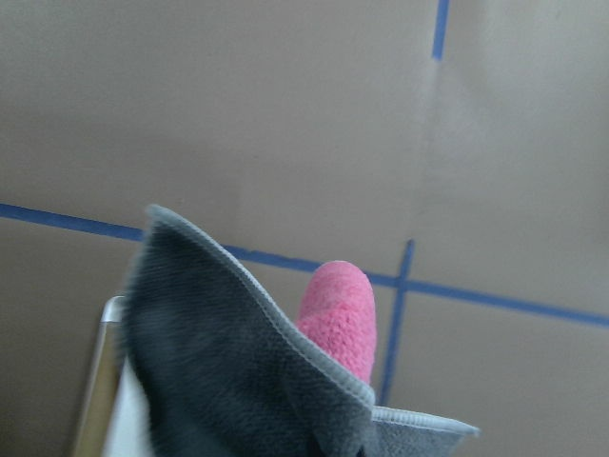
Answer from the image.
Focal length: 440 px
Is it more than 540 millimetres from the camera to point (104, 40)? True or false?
false
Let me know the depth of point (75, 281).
347 millimetres
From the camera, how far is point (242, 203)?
385 millimetres
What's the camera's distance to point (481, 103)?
454 millimetres
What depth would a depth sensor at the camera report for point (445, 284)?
426 millimetres
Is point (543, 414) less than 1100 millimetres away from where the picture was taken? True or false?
true
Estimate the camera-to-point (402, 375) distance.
407 millimetres
